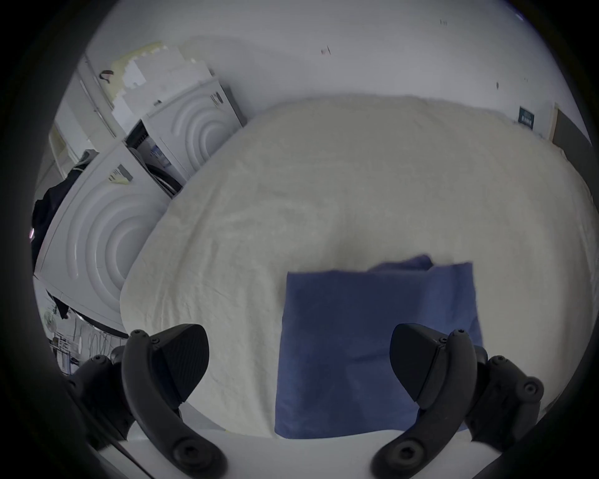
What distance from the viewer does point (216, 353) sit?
19.4 cm

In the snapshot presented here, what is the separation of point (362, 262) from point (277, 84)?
1.099 m

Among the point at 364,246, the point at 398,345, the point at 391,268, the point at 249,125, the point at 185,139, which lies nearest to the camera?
the point at 398,345

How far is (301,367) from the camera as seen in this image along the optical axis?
0.493 feet

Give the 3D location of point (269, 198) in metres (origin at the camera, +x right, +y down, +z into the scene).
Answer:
(-0.061, -0.081, 0.337)

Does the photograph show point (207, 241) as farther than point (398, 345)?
Yes

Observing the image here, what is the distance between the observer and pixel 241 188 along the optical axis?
1.273 feet

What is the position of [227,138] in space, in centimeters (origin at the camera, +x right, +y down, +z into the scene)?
(-40.8, -57.4, 83.8)

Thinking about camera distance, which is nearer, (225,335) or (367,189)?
(225,335)

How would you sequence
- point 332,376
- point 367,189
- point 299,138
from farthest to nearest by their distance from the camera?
point 299,138, point 367,189, point 332,376

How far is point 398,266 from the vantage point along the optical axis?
0.649 feet

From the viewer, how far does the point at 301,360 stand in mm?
154

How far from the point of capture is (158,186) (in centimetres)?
53.5

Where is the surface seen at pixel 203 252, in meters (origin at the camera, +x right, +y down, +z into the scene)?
(-0.183, 0.024, 0.305)

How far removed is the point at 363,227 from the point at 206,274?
0.266 m

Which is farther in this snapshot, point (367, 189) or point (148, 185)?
point (148, 185)

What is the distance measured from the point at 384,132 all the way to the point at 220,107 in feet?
2.917

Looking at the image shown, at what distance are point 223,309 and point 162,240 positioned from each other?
31.2cm

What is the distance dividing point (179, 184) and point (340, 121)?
2.362 feet

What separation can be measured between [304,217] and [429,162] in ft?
0.933

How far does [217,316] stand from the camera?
226 mm

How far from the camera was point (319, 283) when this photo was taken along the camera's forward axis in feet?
0.659

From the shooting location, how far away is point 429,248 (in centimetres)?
19.9
